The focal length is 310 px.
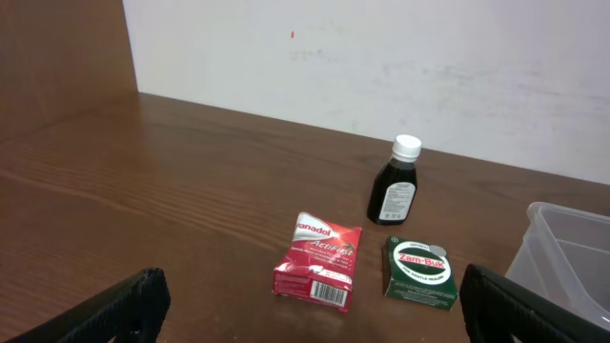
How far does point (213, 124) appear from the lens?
1.958 ft

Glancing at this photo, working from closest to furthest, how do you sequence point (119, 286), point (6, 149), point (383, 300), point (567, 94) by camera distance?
point (119, 286) < point (383, 300) < point (6, 149) < point (567, 94)

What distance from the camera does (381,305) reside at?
0.29m

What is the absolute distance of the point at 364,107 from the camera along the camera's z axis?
0.59m

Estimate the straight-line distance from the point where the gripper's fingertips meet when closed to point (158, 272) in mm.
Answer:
44

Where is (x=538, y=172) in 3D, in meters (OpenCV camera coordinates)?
(0.423, 0.002, 0.561)

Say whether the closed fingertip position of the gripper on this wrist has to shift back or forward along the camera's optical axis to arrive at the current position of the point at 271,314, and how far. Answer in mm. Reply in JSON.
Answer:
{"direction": "forward", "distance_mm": 173}

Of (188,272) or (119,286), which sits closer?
(119,286)

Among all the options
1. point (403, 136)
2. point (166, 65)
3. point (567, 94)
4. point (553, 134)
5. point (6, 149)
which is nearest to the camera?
point (403, 136)

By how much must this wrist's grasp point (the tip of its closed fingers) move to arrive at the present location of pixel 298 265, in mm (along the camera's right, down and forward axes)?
(-7, 48, 175)

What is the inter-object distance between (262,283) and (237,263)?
1.42 inches

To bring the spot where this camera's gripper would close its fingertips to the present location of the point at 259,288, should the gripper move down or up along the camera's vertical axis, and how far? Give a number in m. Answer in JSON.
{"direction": "down", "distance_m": 0.075}

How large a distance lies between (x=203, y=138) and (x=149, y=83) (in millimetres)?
266

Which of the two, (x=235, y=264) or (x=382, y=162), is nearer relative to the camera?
(x=235, y=264)

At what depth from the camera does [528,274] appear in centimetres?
26.9

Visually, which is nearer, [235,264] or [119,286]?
[119,286]

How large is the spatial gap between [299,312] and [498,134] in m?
0.48

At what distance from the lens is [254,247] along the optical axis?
0.33 meters

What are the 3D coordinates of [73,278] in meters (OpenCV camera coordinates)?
(-0.213, 0.097, 0.278)

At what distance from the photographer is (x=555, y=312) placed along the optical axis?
0.06 m

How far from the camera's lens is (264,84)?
0.62 m

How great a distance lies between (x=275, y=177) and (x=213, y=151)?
0.13 meters

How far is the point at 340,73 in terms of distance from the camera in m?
0.57

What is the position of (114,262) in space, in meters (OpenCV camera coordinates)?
(-0.187, 0.088, 0.298)

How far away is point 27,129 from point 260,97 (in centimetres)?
39.5

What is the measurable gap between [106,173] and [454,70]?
559mm

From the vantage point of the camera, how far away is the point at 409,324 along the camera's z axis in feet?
0.90
